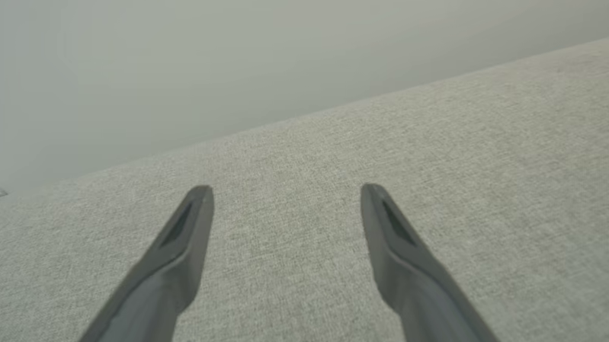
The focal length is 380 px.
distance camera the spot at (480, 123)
25.1 cm
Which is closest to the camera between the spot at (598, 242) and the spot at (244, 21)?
The spot at (598, 242)
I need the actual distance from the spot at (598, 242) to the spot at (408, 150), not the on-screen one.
10.5 cm
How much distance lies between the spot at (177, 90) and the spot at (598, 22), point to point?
62.0 cm
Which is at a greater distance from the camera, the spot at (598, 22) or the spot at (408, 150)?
The spot at (598, 22)
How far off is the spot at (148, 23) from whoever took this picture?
45.5 cm
